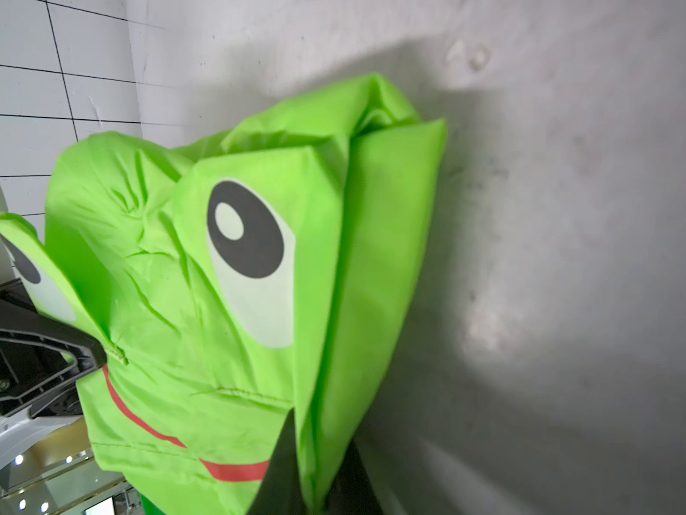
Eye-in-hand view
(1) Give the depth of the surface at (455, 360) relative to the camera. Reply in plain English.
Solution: About 6.6 cm from the camera.
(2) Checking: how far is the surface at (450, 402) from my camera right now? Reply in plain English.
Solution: Roughly 7.0 cm.
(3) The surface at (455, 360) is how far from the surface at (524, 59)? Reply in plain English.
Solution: Around 5.3 cm.
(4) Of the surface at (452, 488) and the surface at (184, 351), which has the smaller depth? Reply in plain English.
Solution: The surface at (452, 488), by the look of it.
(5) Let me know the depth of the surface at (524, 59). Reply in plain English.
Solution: Approximately 4.6 cm.
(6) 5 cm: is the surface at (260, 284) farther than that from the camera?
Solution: Yes
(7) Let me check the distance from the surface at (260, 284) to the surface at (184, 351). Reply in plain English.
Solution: About 6.6 cm.
